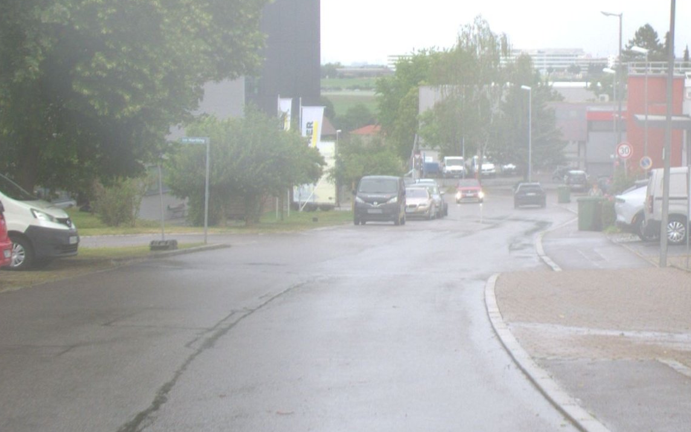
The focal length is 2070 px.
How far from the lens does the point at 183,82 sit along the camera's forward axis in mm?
36995

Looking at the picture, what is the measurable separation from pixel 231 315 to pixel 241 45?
1472cm

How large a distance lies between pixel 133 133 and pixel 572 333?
17545mm

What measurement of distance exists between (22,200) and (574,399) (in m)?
20.9

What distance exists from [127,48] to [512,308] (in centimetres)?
999

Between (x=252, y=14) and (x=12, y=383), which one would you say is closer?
(x=12, y=383)

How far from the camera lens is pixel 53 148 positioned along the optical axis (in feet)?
126

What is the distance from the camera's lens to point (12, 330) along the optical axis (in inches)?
861

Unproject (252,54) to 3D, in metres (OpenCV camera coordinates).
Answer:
(-1.78, -3.06, 39.61)

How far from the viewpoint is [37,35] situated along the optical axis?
95.6 feet

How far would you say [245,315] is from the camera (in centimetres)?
2513

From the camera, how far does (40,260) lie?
35.1 meters

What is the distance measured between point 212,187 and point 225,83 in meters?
27.4

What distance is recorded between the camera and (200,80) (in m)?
37.1

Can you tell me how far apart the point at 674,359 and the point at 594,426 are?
5194mm

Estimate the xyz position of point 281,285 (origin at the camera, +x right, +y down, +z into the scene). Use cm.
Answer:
(-100, 109, 3273)

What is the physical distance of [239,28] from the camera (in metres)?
38.9

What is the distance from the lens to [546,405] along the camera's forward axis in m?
15.1

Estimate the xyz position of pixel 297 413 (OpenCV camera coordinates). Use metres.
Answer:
(-0.33, 1.37, 14.42)
